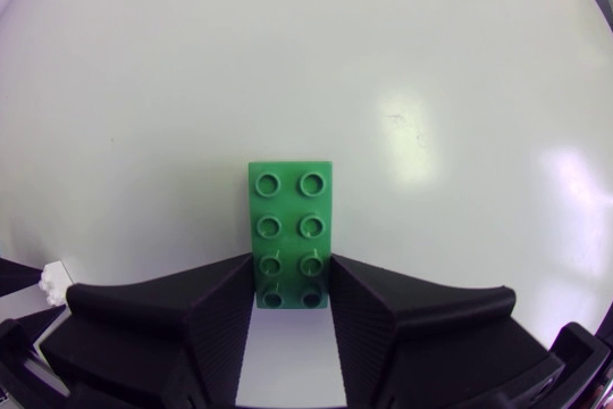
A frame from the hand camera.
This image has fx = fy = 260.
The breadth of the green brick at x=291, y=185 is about 3 cm.
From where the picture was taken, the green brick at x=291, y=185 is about 10 cm away.
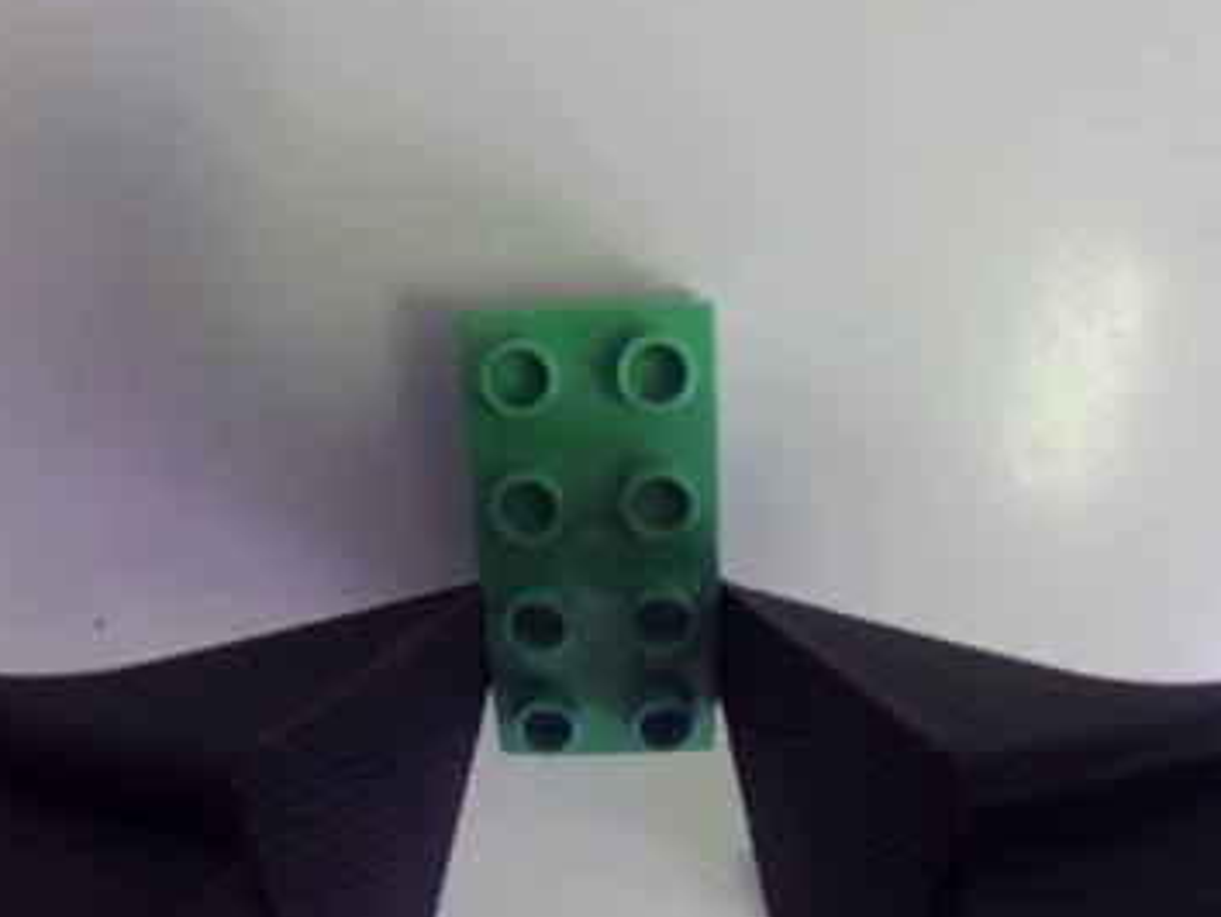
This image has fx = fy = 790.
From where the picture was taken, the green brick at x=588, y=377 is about 10 cm away.
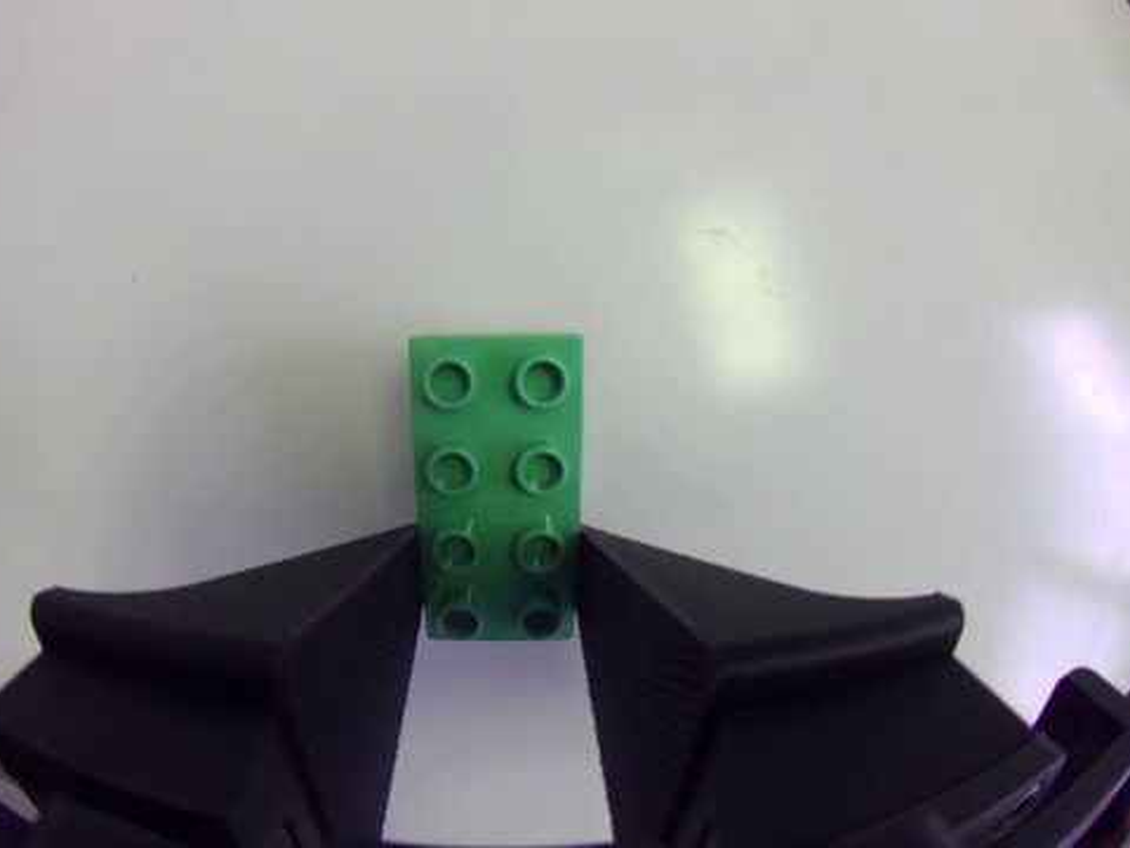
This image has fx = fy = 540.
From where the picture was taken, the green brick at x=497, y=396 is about 10 cm away.
